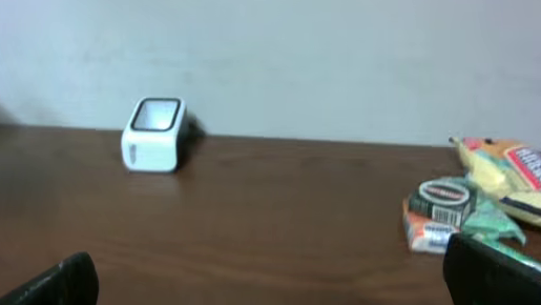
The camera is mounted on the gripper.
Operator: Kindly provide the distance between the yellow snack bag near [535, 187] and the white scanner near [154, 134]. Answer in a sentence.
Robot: Measured point to point, the yellow snack bag near [535, 187] and the white scanner near [154, 134] are 21.0 inches apart.
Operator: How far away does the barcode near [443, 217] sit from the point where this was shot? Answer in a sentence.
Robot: The z-distance from the camera to the barcode near [443, 217] is 15.9 inches.
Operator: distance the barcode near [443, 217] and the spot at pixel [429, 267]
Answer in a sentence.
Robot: The spot at pixel [429, 267] lies at a distance from the barcode near [443, 217] of about 2.4 inches.
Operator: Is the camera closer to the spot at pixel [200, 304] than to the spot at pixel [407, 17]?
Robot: yes
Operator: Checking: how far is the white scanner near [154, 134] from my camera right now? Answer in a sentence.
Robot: Along the camera's viewing axis, the white scanner near [154, 134] is 20.8 inches out.
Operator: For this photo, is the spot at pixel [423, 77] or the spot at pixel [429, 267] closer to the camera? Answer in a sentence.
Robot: Looking at the spot at pixel [423, 77] and the spot at pixel [429, 267], what sits nearer the lens is the spot at pixel [429, 267].
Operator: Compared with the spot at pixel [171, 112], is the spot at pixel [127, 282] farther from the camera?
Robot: no
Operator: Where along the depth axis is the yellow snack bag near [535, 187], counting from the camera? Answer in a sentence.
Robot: The camera is separated from the yellow snack bag near [535, 187] by 17.5 inches.
